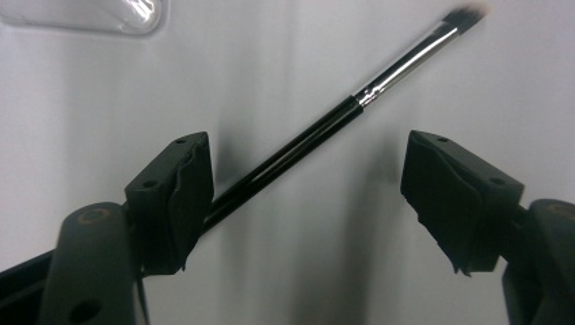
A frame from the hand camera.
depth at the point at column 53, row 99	0.107 m
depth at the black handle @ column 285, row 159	0.106 m
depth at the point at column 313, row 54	0.105 m
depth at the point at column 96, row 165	0.110 m
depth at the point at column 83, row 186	0.110 m
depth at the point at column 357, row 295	0.115 m
